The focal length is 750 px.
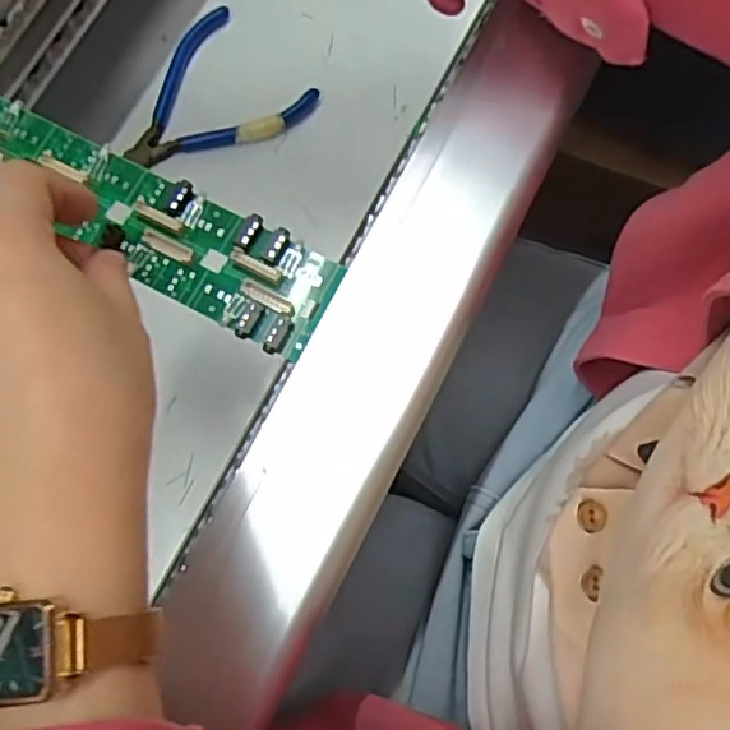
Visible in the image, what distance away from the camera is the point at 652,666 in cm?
19.8

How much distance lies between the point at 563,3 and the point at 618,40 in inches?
0.90

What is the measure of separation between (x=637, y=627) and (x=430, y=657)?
202 millimetres

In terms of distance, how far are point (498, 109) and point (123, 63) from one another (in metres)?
0.331

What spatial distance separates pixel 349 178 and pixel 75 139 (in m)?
0.203

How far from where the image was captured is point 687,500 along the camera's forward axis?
0.221 meters

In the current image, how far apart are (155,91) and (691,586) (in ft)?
1.213

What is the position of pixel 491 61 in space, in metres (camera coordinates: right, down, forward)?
(0.051, -0.121, 0.302)

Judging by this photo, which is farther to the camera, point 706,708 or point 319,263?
point 319,263

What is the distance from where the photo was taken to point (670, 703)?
0.623ft

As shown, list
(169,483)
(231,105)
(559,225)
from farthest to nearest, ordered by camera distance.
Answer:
(559,225) > (231,105) > (169,483)

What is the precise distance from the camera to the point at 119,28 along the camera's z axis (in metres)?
0.509

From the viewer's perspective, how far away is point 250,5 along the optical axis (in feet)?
1.419

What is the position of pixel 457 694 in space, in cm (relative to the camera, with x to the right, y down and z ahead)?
(4.5, 16.3, 37.0)

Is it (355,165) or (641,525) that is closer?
(641,525)

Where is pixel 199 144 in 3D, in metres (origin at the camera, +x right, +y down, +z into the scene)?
(-0.090, -0.120, 0.406)

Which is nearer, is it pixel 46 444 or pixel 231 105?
pixel 46 444

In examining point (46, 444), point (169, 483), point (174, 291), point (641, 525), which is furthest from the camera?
point (169, 483)

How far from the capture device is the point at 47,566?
15.8 cm

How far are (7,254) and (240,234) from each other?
0.114m

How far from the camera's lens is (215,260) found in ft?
0.930

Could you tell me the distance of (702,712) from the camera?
7.22 inches

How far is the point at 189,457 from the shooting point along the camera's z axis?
14.58 inches
